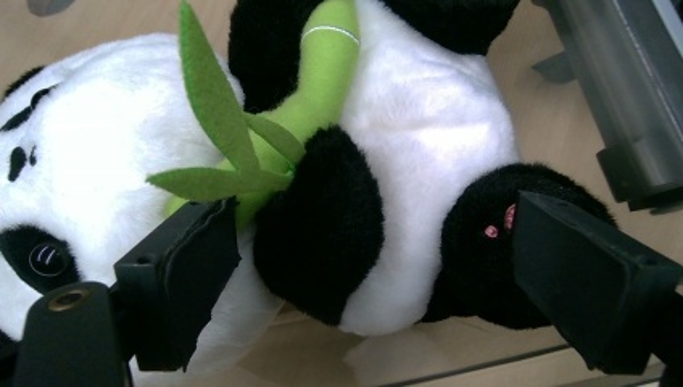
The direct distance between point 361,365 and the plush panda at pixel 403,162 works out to 13.7cm.
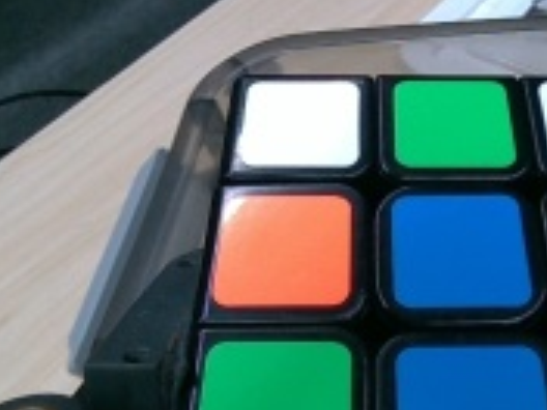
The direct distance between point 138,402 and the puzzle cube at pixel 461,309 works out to 3.6cm.
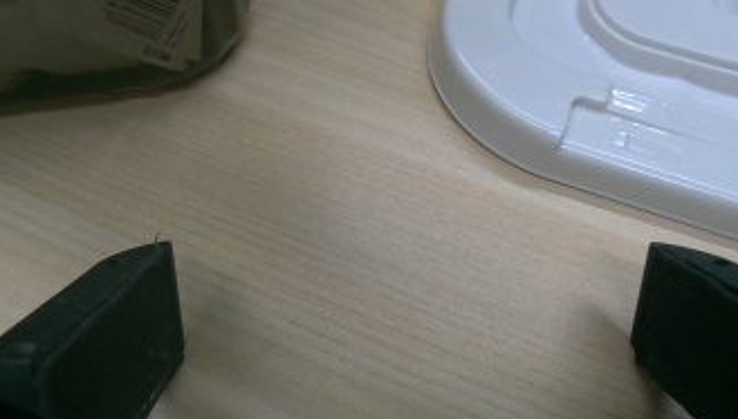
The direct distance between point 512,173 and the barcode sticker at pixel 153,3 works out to 9.0cm.
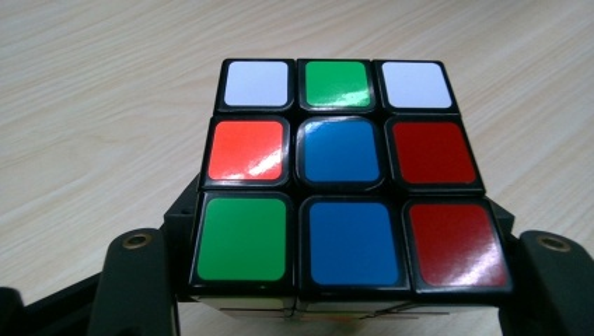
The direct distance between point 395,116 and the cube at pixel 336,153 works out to 1.8cm.
